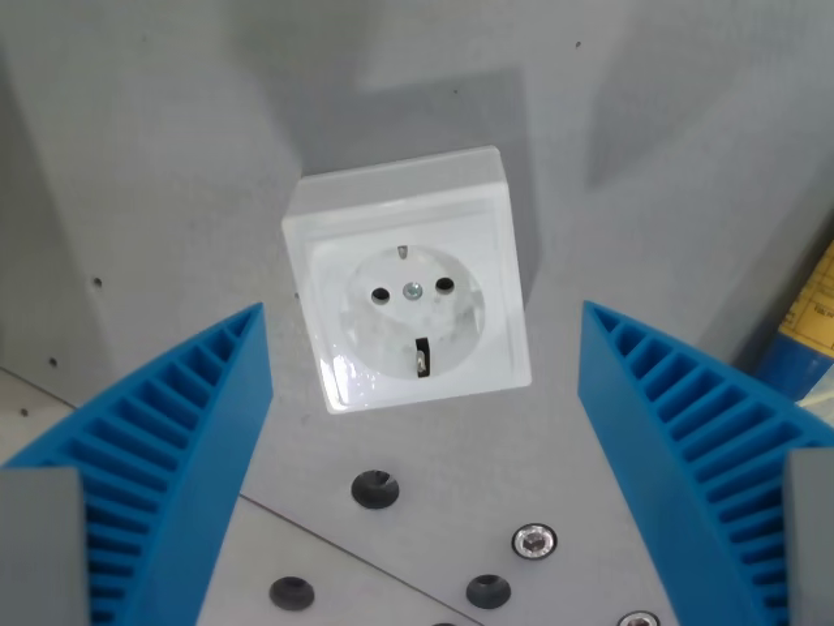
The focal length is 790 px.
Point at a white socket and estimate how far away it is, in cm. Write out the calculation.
Pixel: (400, 247)
Edge pixels: (388, 164), (427, 399)
Size in pixels = √((427 − 388)² + (399 − 164)²) = 238 px
Real size ≈ 7.2 cm
Distance = focal length × real size ÷ size in pixels = 790 × 7.2 ÷ 238 = 23.9 cm
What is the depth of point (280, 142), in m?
0.246
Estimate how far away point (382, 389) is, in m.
0.227
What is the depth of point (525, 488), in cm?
29.8
